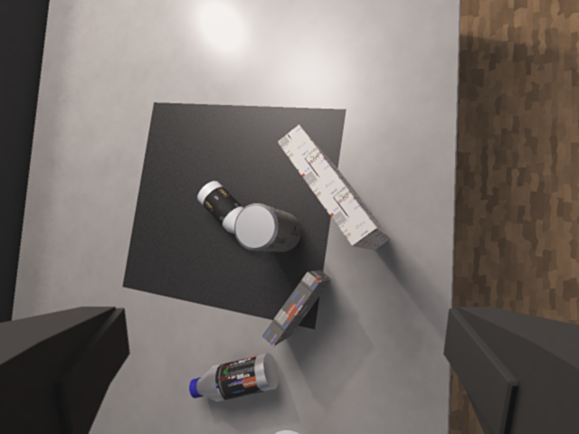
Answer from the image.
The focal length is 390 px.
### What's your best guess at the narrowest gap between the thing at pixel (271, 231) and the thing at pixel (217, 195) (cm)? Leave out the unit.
0.5

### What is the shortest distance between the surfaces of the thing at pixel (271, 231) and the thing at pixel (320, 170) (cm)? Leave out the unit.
7.2

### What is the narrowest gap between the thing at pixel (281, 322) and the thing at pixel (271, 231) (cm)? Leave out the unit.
5.6

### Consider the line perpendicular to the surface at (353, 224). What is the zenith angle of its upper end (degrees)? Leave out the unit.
0

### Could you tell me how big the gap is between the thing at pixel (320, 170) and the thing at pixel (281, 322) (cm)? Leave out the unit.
8.1

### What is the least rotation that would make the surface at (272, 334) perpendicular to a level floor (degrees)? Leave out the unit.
90

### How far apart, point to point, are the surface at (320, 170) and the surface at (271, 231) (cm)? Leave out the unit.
15.1

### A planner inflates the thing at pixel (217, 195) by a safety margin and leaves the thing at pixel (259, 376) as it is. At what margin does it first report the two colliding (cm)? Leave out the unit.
18.0

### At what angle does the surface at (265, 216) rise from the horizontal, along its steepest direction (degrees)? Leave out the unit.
1

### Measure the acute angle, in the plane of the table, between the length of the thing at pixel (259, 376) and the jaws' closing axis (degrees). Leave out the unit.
17

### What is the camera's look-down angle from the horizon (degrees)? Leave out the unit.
71

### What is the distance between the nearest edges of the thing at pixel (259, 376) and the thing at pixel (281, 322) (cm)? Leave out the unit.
3.7

